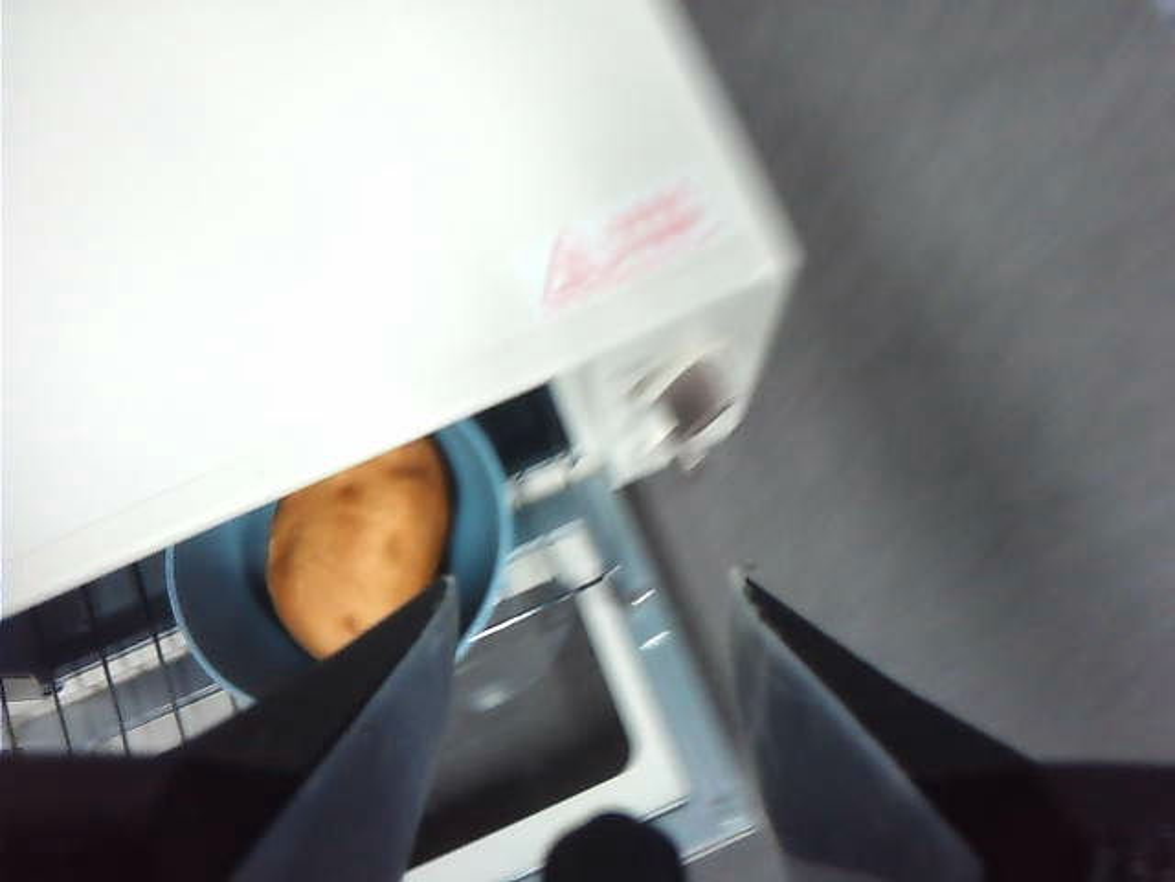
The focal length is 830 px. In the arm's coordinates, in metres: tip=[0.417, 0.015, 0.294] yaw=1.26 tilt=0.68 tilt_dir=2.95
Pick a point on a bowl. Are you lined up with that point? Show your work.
Bowl: pixel (481, 497)
Going straight down, the gripper lands at: (629, 635)
Offset right in the picture ≈ -0.055 m
Offset up in the picture ≈ 0.051 m
Picture right, in the arm's axes = (cos(yaw), sin(yaw)) = (cos(1.26), sin(1.26)) = (0.306, 0.952)
Picture up, in the arm's axes = (-sin(yaw), cos(yaw)) = (-0.952, 0.306)
Move = offset right × picture right + offset up × picture up = -0.055 × (0.306, 0.952) + 0.051 × (-0.952, 0.306) = (-0.065, -0.037) m
Goal = tip + move = (0.417, 0.015) + (-0.065, -0.037) = (0.352, -0.022) m
Distance to move = √((-0.065)² + (-0.037)²) = 0.075 m
Lined up (within 0.02 m)? 0.075 ≥ 0.02, so no
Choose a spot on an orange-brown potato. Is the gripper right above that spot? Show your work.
Orange-brown potato: pixel (358, 541)
Going straight down, the gripper lands at: (629, 635)
Offset right in the picture ≈ -0.093 m
Offset up in the picture ≈ 0.033 m
Picture right, in the arm's axes = (cos(yaw), sin(yaw)) = (cos(1.26), sin(1.26)) = (0.306, 0.952)
Picture up, in the arm's axes = (-sin(yaw), cos(yaw)) = (-0.952, 0.306)
Move = offset right × picture right + offset up × picture up = -0.093 × (0.306, 0.952) + 0.033 × (-0.952, 0.306) = (-0.060, -0.078) m
Goal = tip + move = (0.417, 0.015) + (-0.060, -0.078) = (0.357, -0.063) m
Distance to move = √((-0.060)² + (-0.078)²) = 0.098 m
Lined up (within 0.02 m)? 0.098 ≥ 0.02, so no
